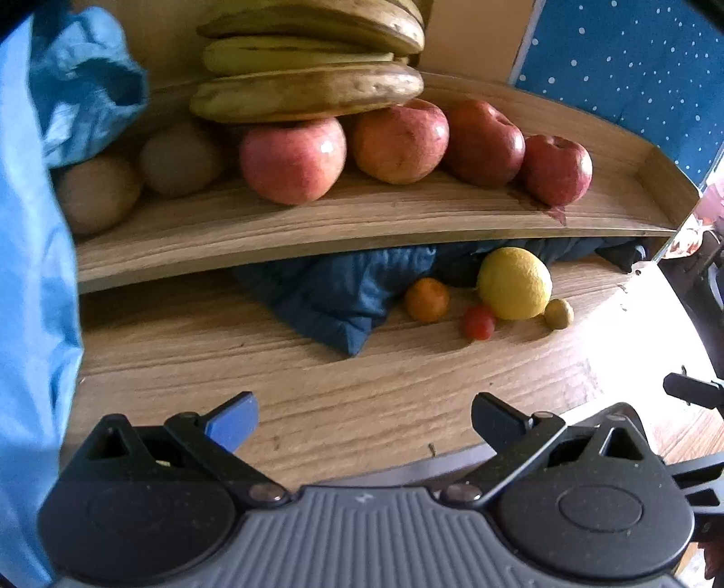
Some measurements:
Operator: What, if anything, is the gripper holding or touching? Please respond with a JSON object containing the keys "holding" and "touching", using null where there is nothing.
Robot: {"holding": null, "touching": null}
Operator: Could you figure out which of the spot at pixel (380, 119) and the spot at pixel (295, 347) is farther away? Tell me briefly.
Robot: Looks like the spot at pixel (295, 347).
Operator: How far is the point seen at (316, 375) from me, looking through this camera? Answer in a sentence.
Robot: Its depth is about 211 mm.
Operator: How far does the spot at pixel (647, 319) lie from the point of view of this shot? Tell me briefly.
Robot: About 287 mm.
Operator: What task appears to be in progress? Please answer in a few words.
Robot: Possibly picking or arranging fruit.
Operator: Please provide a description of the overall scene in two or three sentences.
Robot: A wooden surface with a raised wooden shelf is viewed from above a black and grey two-jawed gripper. The shelf holds a bunch of bananas, several reddish apples and two brownish round items, while a yellow round fruit and a few smaller round items rest on the surface below beside dark blue fabric. Light blue material hangs at the left, and a blue fabric with white dots is visible at the upper right.
